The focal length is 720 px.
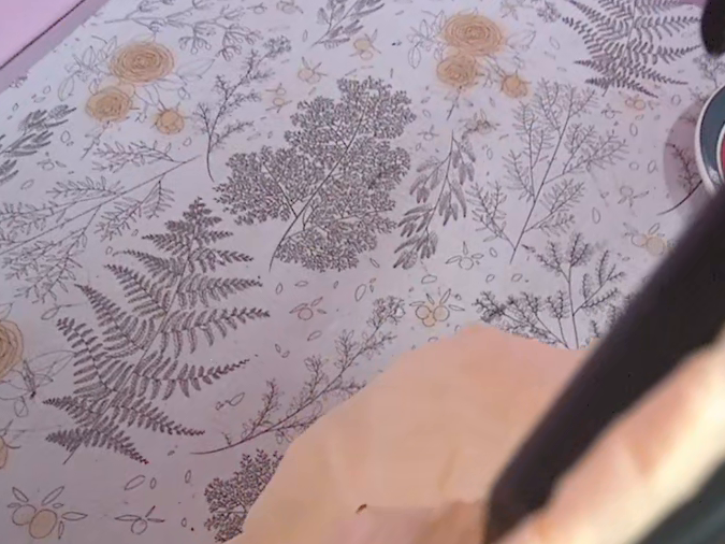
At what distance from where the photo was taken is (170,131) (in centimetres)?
47.9

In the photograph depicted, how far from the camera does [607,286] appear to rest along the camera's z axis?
0.403 meters

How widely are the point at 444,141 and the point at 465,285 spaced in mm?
108

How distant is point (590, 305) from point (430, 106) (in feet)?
0.562

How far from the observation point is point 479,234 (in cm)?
42.7

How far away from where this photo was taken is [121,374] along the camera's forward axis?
1.217 ft

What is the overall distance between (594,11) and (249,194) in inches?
11.53

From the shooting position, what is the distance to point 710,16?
0.114m

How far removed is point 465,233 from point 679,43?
239 mm

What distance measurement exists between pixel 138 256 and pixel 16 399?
0.095 m

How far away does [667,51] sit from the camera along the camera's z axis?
0.532 metres

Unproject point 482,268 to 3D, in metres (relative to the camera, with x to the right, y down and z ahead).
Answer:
(0.069, 0.001, 0.411)

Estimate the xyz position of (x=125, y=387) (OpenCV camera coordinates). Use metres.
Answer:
(-0.115, 0.056, 0.366)

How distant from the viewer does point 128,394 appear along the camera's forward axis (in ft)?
1.193

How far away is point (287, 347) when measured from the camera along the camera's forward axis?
1.245ft

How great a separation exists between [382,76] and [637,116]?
0.557 ft

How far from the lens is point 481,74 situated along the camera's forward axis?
515mm

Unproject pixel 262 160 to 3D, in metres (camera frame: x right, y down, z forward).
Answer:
(-0.057, -0.057, 0.463)
